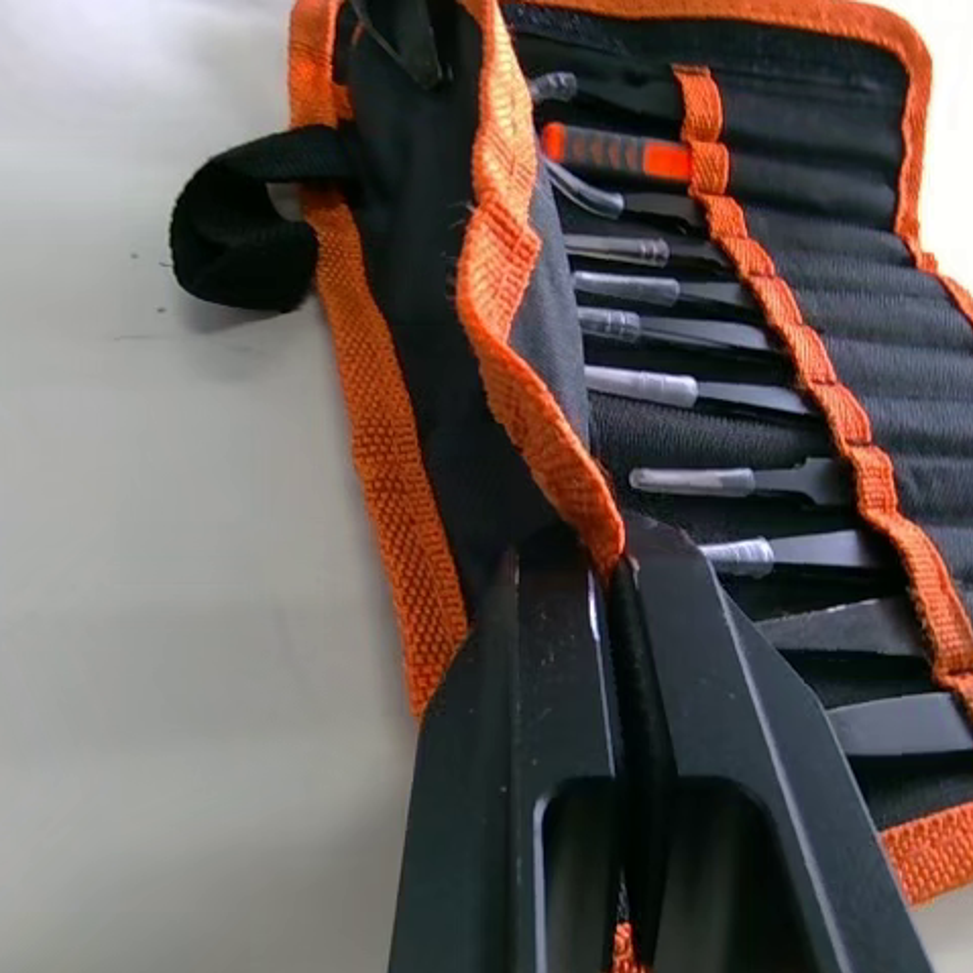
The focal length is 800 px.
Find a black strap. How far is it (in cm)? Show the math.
Position in the image: (241, 255)
Edges: (187, 181), (312, 232)
Size in pixels = sqrt((312 - 187)^2 + (232 - 181)^2) = 135 px
Real size: about 2.2 cm
Distance = focal length * real size / size in pixels = 800 * 2.2 / 135 = 13.0 cm
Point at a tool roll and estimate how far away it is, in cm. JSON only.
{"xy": [603, 233], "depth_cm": 17.8}
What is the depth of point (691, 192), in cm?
19.2
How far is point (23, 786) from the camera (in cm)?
9.1
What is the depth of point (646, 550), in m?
0.079
